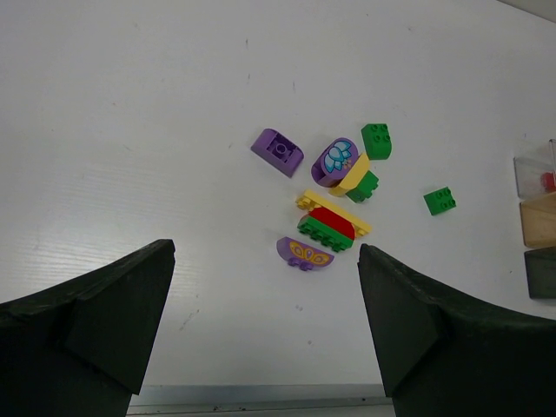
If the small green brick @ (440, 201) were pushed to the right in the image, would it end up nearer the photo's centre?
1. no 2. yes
1
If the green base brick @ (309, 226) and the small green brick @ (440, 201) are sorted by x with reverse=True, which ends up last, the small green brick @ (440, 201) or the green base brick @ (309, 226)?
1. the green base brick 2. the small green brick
1
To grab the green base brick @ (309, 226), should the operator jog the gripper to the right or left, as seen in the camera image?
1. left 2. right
2
